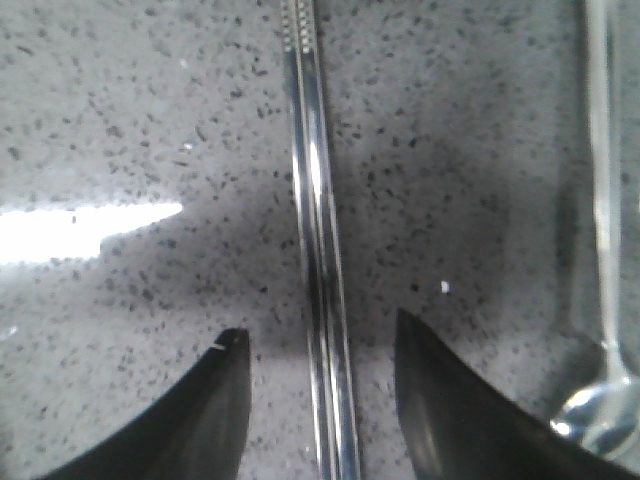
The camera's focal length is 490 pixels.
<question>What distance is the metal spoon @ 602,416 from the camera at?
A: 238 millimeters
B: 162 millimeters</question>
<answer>B</answer>
